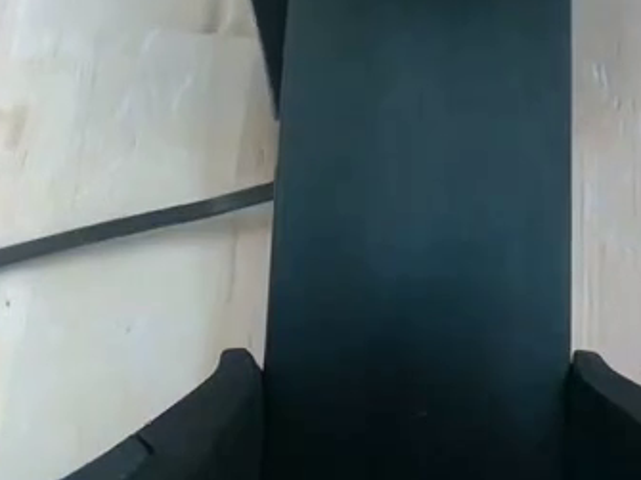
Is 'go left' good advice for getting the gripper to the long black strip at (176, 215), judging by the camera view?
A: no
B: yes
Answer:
B
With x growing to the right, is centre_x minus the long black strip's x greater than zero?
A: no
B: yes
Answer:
B
